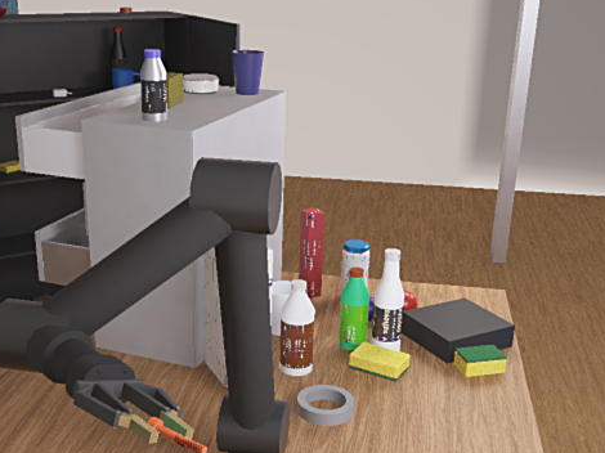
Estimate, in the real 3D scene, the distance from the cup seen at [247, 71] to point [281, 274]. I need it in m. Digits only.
0.53
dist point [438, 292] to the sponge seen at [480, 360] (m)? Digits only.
0.43
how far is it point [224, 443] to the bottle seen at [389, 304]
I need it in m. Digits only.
0.56
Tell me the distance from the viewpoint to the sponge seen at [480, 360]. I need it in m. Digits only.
1.62
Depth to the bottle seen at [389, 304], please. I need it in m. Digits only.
1.65
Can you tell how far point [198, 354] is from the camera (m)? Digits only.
1.63
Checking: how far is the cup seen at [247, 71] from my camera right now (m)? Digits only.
1.83
